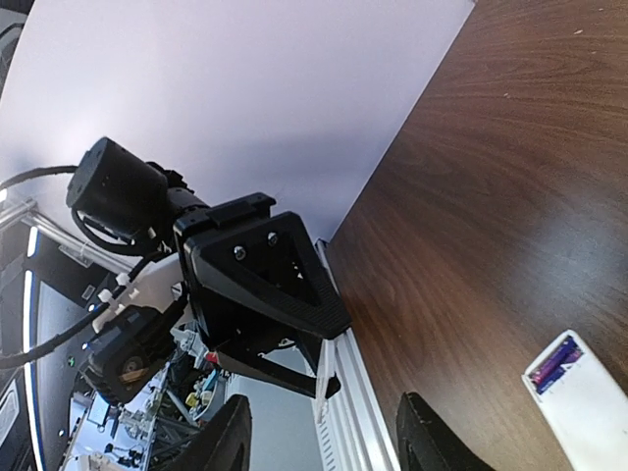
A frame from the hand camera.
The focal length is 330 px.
Operator: Tell me the distance from the viewpoint to the surface at [108, 154]. In cm, please. Leave out the unit.
Robot: 18.1
Operator: Is the surface at [211, 135] in front of the surface at [211, 279], as seen from the camera?
Robot: No
Operator: If I'm looking through this camera, how far away is the surface at [413, 344]? In cm, please. Leave out the unit.
Robot: 36.0
Operator: What is the true 3D distance from the surface at [55, 134] to the surface at [413, 344]? In cm, please. Leave out the unit.
Robot: 85.2
Operator: Depth estimate for the surface at [55, 134], please. In cm, please. Leave out the unit.
Robot: 59.4
Operator: For the log: distance between the surface at [81, 179] and the surface at [170, 431]? In cm, please. Leave out the unit.
Robot: 363.5
Operator: Tell which is farther away: the surface at [170, 431] or the surface at [81, 179].
Robot: surface at [170, 431]
